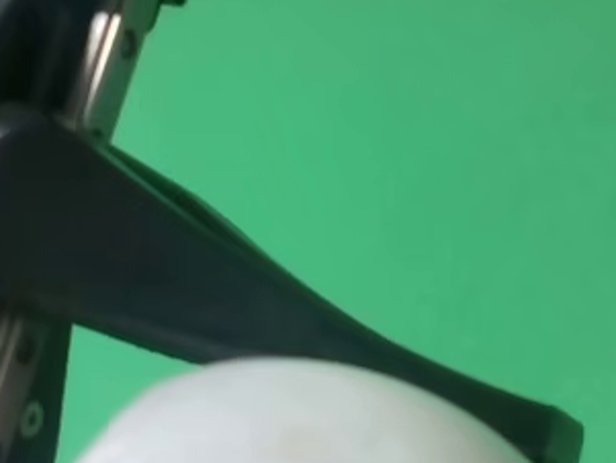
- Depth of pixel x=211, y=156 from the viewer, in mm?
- roughly 645 mm
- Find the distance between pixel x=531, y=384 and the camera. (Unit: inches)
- roughly 17.9 in
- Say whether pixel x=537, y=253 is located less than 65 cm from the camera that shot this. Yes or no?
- yes
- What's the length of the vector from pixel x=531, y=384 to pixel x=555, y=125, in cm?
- roughly 11.3 cm
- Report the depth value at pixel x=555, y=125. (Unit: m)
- roughly 0.510 m
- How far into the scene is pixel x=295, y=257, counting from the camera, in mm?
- roughly 568 mm
